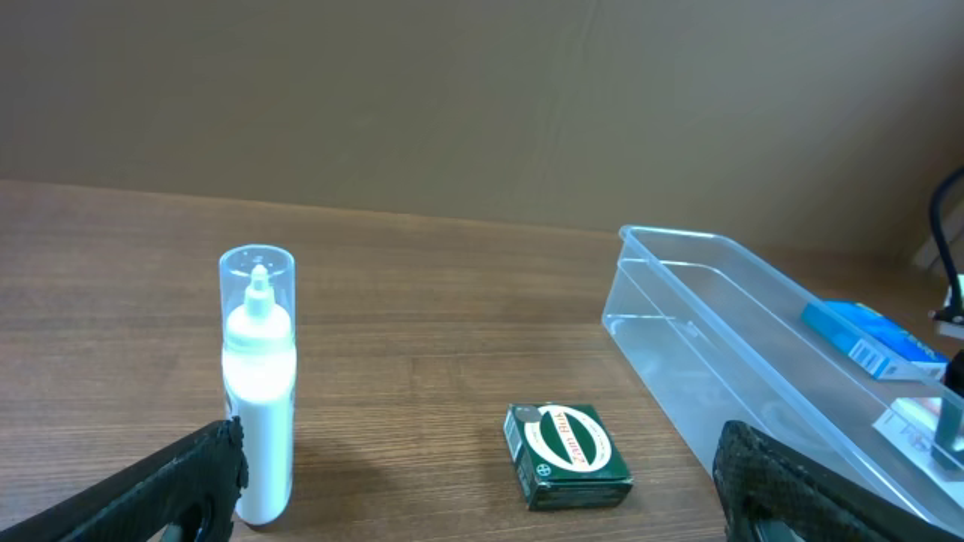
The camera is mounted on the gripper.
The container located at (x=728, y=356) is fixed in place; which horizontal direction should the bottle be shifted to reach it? right
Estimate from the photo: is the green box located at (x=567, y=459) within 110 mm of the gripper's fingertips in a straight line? no
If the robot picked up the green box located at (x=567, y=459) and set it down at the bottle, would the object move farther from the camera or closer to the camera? closer
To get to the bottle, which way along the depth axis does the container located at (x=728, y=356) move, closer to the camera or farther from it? closer
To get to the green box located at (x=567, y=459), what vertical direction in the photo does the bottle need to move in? down
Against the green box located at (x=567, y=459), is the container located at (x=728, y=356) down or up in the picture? up
